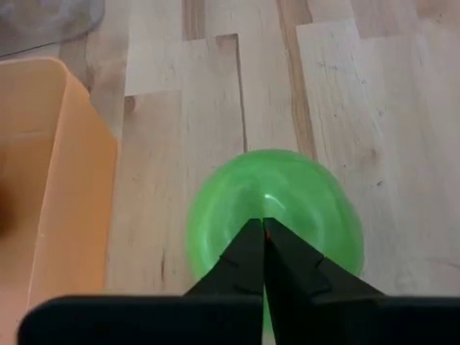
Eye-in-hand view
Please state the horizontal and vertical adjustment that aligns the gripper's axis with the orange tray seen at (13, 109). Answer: Left by 0.153 m; up by 0.027 m
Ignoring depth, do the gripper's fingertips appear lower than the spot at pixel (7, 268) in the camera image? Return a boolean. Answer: False
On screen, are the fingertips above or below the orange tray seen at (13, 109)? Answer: Below
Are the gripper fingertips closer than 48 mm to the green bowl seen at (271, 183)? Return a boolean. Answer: True
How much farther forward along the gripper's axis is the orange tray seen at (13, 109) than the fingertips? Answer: 0.104 m
